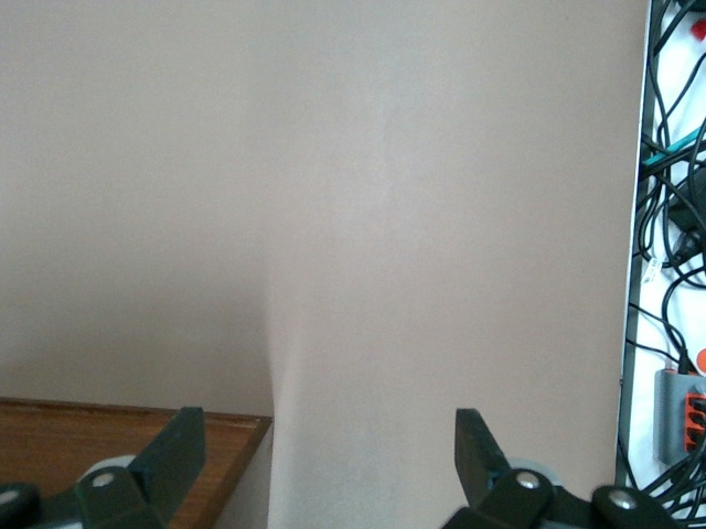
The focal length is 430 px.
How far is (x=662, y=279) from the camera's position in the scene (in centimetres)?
44.9

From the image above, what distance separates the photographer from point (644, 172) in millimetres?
449

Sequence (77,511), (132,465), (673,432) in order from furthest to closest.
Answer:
(673,432) → (132,465) → (77,511)

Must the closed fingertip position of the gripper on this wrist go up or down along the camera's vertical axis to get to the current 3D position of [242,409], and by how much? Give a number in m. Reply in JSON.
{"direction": "down", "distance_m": 0.080}

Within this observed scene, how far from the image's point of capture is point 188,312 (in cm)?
43.3

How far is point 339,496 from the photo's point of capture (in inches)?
16.99

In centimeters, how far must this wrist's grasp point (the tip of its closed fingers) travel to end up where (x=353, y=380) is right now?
27.5

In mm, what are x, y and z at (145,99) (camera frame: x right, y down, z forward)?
(-218, -175, 436)

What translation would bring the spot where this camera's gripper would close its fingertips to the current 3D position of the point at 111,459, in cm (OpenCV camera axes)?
(-16.9, 7.7, 14.6)

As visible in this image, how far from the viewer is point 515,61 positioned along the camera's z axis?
44.4 cm

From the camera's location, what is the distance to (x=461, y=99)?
0.442 metres

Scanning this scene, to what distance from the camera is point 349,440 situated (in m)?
0.433

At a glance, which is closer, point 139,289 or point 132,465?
point 132,465

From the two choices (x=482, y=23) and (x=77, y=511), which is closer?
(x=77, y=511)

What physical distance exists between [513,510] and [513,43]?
0.474 metres

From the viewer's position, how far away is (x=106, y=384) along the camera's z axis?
43.0cm

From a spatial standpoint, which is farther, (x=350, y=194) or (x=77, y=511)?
(x=350, y=194)

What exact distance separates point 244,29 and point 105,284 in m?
0.299

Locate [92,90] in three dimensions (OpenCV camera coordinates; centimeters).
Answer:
(-27.2, -18.4, 43.6)

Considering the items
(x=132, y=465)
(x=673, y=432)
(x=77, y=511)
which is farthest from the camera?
(x=673, y=432)

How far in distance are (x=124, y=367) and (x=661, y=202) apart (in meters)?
0.583

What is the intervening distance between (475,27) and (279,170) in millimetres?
254

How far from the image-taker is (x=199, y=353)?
43.2 centimetres

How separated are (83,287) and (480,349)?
0.410 meters

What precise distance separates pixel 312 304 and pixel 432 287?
0.407ft

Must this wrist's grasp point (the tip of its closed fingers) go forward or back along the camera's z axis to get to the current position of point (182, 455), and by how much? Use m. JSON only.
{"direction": "back", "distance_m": 0.033}

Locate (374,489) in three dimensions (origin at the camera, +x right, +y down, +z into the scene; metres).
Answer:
(0.018, 0.225, 0.432)
